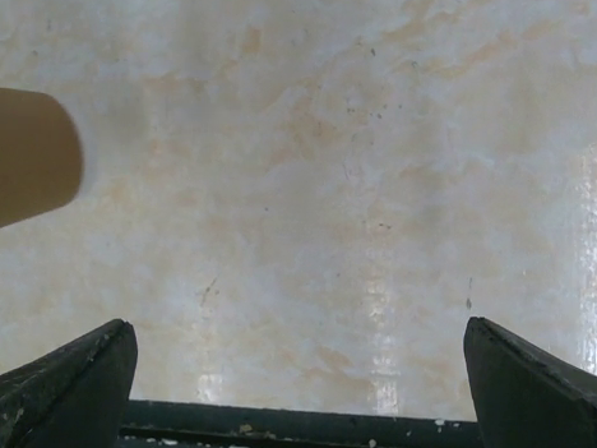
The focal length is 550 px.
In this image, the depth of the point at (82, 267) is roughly 46.8 cm.
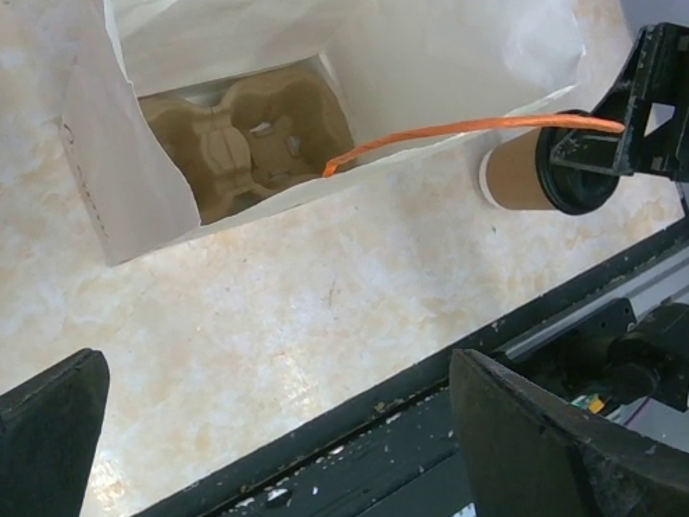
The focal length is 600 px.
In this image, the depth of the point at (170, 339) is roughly 46.7 cm.
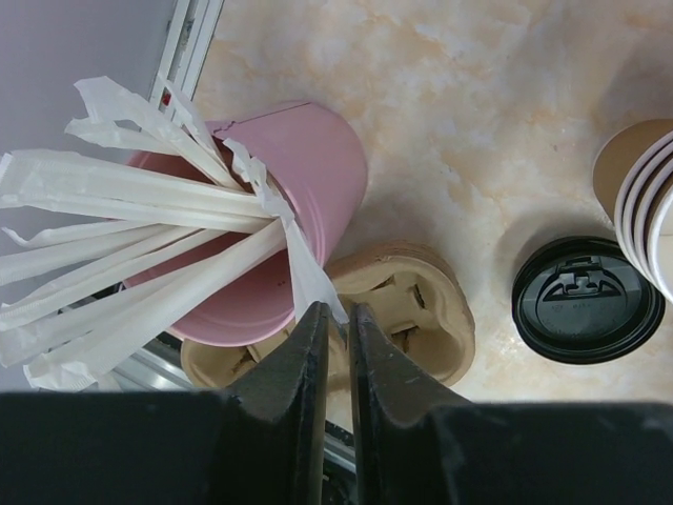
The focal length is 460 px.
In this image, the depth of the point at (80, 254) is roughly 20.4 cm.
